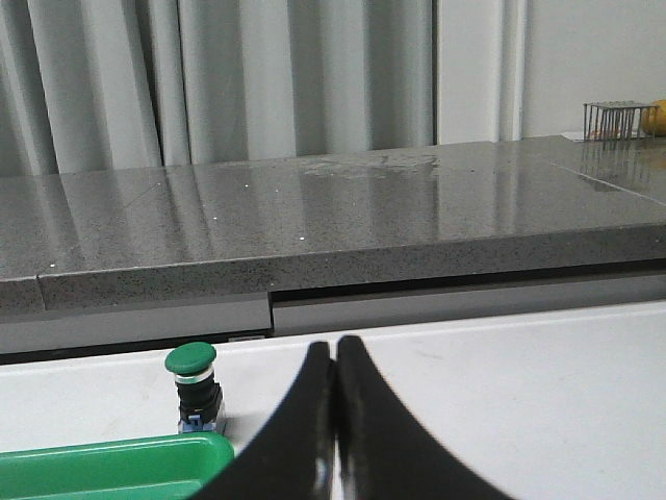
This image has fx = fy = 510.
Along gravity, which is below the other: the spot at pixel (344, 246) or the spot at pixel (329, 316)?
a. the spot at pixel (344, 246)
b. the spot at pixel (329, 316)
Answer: b. the spot at pixel (329, 316)
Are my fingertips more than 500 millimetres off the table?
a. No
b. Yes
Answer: a. No
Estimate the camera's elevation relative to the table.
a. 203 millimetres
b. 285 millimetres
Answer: b. 285 millimetres
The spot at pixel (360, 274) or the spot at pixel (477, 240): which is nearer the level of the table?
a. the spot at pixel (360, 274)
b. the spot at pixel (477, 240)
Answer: a. the spot at pixel (360, 274)
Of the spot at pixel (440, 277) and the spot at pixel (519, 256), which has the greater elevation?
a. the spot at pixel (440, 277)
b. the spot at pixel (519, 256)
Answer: b. the spot at pixel (519, 256)
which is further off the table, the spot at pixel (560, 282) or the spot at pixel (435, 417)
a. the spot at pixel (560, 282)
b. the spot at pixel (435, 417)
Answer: a. the spot at pixel (560, 282)
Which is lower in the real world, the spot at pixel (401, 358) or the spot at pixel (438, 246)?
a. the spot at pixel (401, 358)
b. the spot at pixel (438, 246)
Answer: a. the spot at pixel (401, 358)
